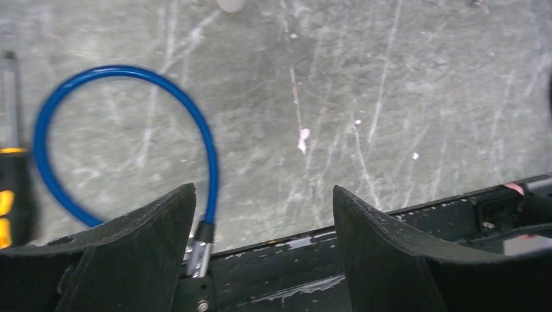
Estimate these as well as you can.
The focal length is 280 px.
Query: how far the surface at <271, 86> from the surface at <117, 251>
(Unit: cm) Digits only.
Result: 30.3
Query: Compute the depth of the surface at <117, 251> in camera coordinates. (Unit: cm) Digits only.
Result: 7.6
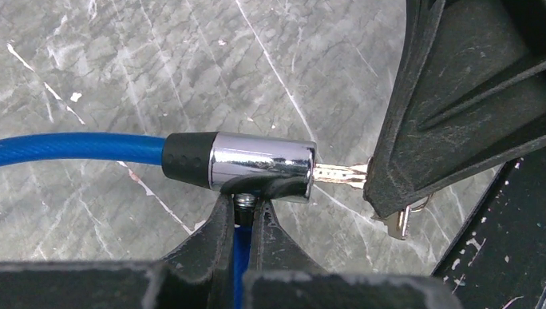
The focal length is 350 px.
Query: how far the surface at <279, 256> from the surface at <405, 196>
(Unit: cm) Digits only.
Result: 7.2
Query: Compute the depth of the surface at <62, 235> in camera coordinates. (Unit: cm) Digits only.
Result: 19.6
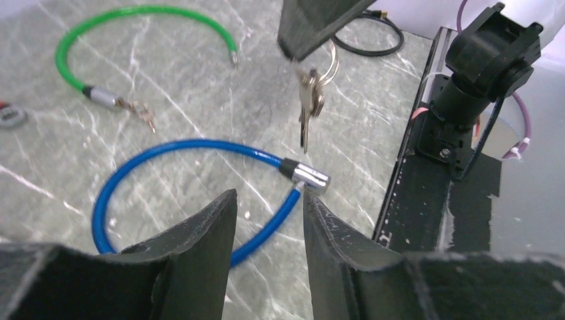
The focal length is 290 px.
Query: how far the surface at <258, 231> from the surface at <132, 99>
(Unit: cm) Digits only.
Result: 27.4
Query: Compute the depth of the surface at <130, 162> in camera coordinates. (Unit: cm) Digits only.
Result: 34.1
